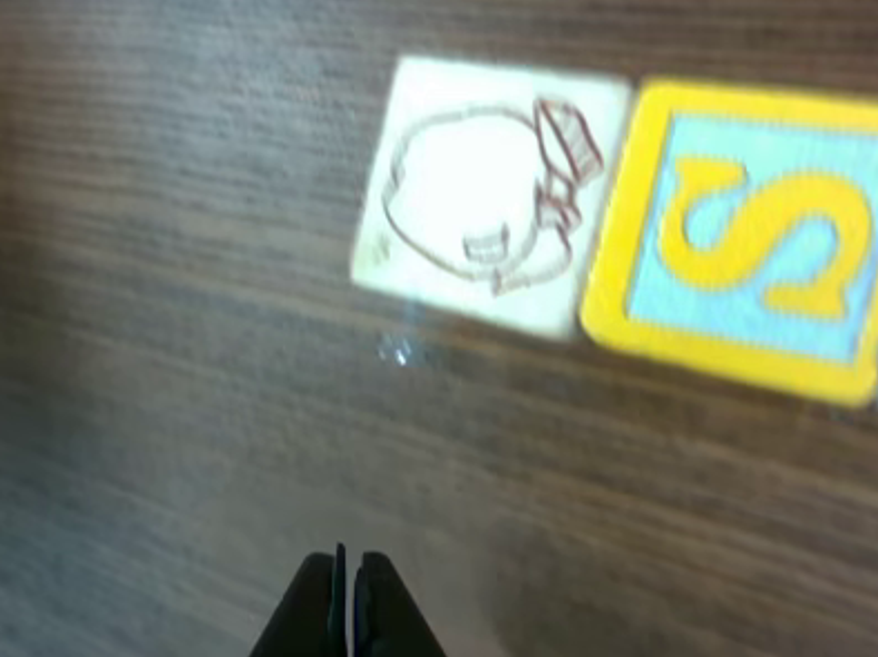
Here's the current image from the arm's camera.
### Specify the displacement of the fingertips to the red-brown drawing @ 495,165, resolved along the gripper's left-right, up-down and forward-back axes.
right by 1.8 cm, then up by 5.2 cm, then forward by 1.7 cm

